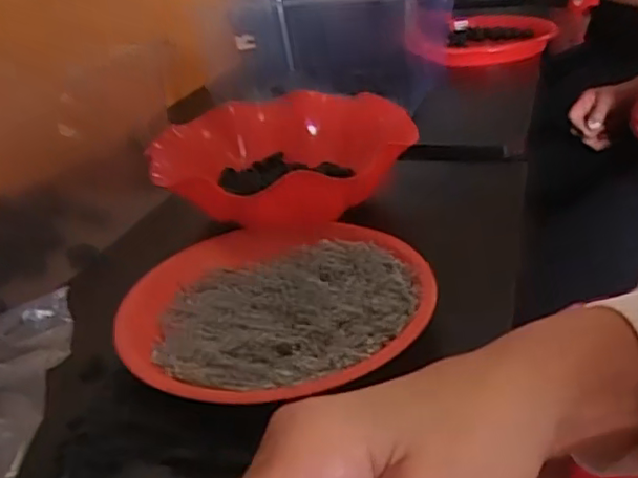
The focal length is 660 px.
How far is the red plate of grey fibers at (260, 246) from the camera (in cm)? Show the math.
Edges: (113, 328), (437, 302)
Physical size: about 20.8 cm
Size in the image = sqrt((437 - 113)^2 + (328 - 302)^2) = 325 px
Distance from the camera = focal length * physical size / size in the image = 660 * 20.8 / 325 = 42.2 cm
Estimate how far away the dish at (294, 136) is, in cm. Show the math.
Edges: (148, 156), (419, 137)
Physical size: about 24.4 cm
Size in the image = sqrt((419 - 148)^2 + (156 - 137)^2) = 272 px
Distance from the camera = focal length * physical size / size in the image = 660 * 24.4 / 272 = 59.2 cm
